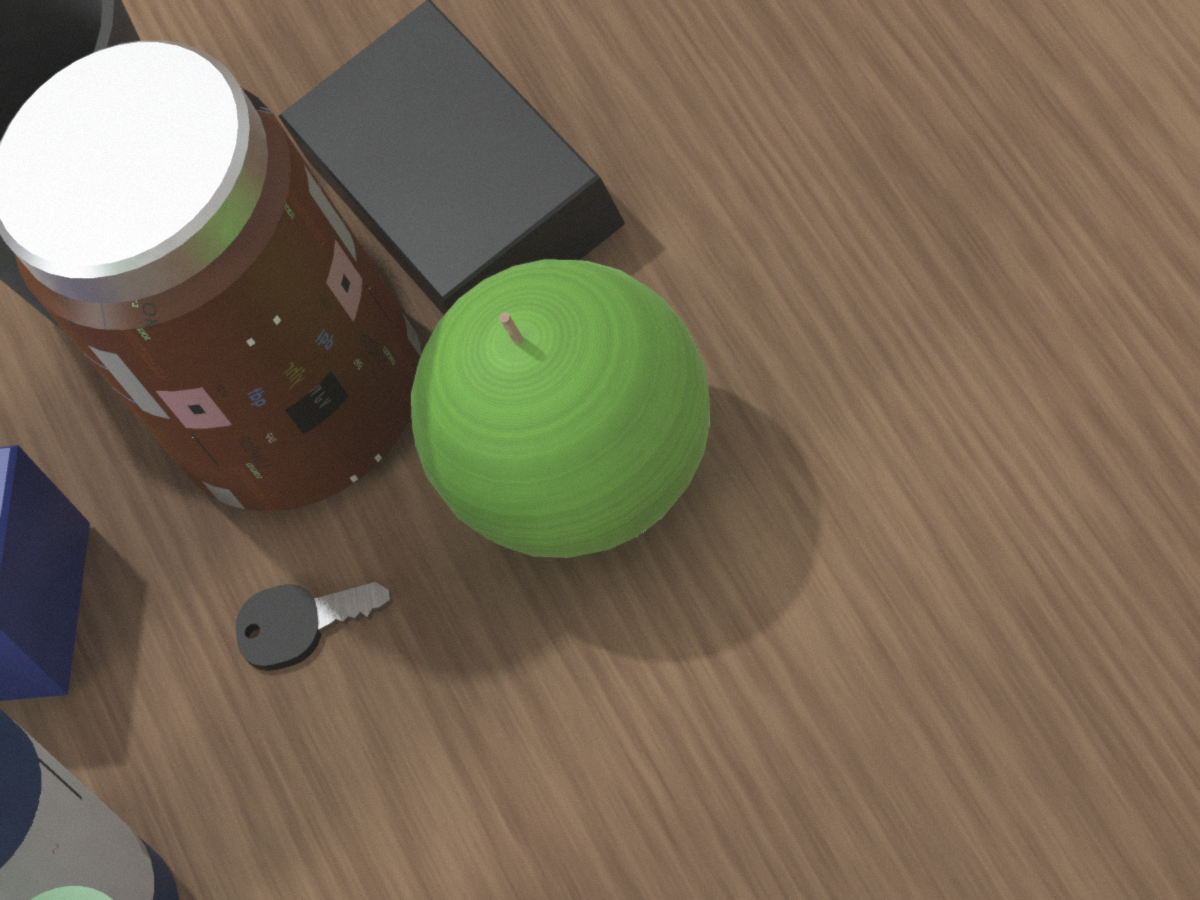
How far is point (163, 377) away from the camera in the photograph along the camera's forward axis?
2.487 feet

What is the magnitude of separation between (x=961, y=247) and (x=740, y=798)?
148 mm

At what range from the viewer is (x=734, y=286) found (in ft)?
2.670

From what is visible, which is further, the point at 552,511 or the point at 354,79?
the point at 354,79

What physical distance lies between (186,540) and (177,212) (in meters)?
0.125

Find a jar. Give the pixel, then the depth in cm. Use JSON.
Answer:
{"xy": [206, 274], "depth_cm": 73.6}

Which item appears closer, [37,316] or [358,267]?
[358,267]

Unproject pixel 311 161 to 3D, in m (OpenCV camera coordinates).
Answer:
(-0.075, -0.075, 0.861)

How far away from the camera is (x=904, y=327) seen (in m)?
0.794

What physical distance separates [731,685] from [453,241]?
135 mm

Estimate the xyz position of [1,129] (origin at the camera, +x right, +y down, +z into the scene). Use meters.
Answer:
(-0.154, -0.083, 0.857)

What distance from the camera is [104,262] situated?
2.377 ft

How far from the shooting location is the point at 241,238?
738 millimetres

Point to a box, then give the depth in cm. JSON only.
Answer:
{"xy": [448, 160], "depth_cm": 82.8}

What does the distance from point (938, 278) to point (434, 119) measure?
5.32 inches

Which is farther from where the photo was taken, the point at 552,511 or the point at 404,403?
the point at 404,403

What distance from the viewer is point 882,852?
73.2cm

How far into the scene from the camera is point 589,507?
748 millimetres

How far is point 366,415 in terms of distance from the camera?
0.799 m
